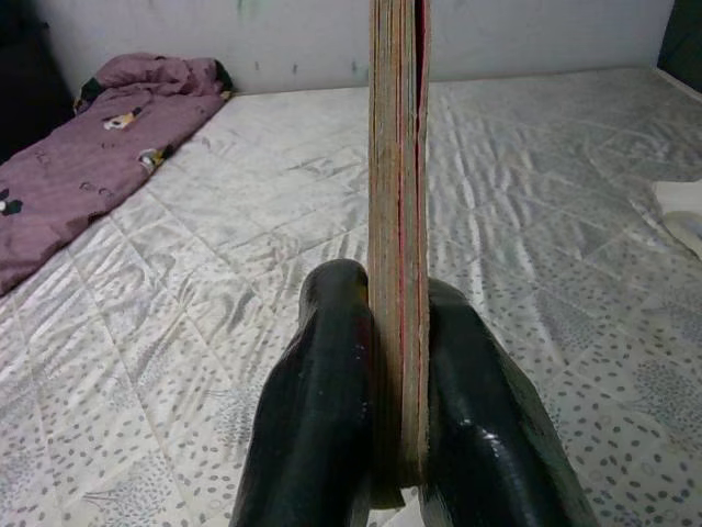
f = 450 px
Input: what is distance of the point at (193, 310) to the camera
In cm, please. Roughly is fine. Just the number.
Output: 64
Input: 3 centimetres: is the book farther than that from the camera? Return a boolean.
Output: True
